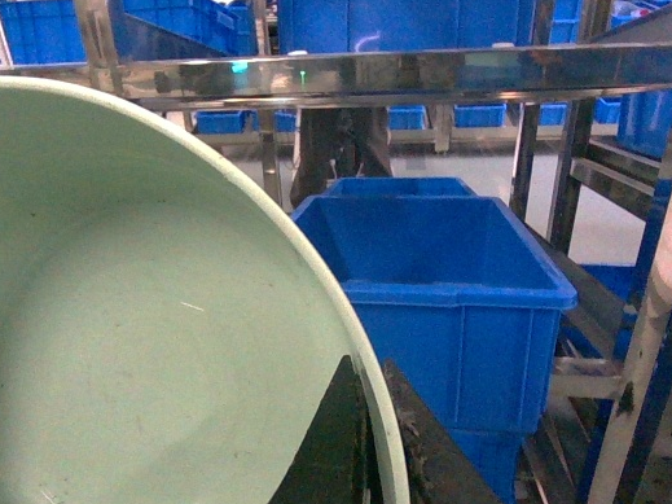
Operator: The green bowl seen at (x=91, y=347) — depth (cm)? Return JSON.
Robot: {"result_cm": 11.8}
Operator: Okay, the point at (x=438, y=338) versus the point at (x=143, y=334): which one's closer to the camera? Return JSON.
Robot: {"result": "point at (x=143, y=334)"}
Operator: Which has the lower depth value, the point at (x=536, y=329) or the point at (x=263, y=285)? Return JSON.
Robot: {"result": "point at (x=263, y=285)"}
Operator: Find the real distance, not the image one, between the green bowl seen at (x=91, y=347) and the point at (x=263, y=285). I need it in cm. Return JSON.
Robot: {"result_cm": 4.7}
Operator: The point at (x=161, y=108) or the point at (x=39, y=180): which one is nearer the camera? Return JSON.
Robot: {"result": "point at (x=39, y=180)"}
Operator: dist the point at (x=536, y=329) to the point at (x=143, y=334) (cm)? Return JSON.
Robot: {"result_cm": 49.0}
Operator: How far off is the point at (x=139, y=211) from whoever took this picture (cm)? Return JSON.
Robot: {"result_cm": 10.7}
